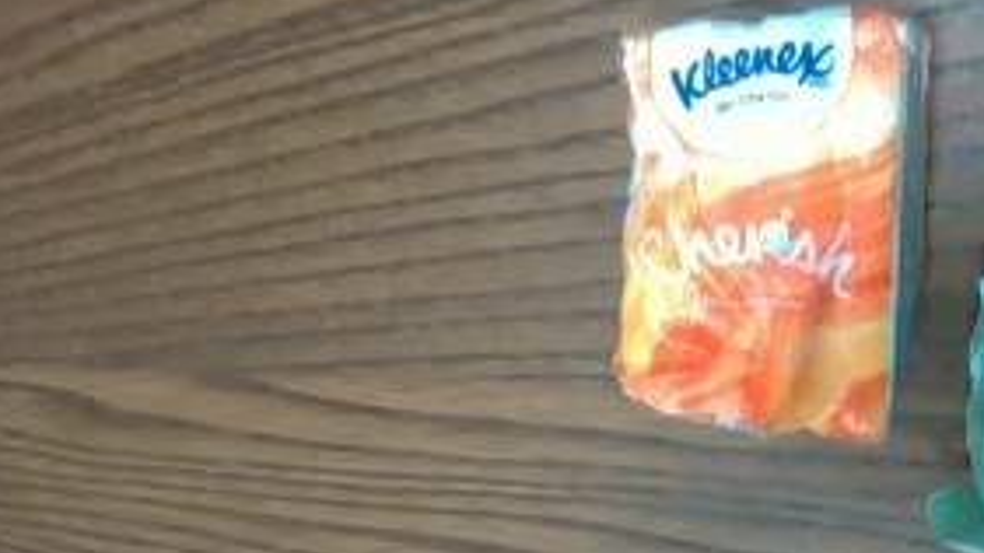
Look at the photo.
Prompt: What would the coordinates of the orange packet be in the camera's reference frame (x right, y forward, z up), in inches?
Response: (1.6, 7.7, 1.3)

